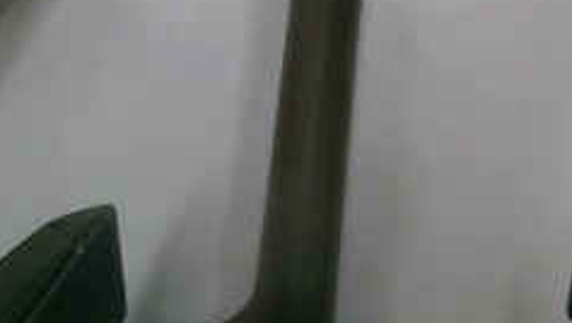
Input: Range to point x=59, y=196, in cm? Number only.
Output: 12.9
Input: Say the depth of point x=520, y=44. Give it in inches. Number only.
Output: 6.3
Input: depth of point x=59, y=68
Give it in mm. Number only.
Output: 140
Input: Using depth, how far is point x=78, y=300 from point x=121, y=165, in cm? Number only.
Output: 6.2
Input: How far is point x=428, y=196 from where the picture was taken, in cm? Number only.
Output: 14.0
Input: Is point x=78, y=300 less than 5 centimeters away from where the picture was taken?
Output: No
